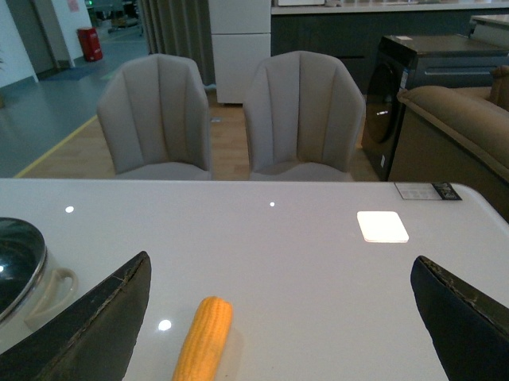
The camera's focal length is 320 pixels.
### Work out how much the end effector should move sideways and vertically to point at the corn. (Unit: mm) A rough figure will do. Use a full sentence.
For the TCP to aim directly at the corn, the required in-plane correction is 69 mm left and 277 mm down.

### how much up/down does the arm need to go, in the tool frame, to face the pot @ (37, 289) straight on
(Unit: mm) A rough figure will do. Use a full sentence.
The TCP, moving up or down in the tool frame to center on the pot, needs to go 207 mm down.

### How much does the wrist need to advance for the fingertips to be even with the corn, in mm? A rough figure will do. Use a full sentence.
Along the gripper's pointing direction, the corn lies ahead of the fingertips by 168 mm.

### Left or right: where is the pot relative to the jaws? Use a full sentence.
Aligning the TCP with the pot requires a shift to the left.

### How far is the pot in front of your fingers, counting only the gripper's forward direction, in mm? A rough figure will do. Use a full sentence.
Counting only the direction the gripper points, the pot is ahead of the jaw tips by 182 mm.

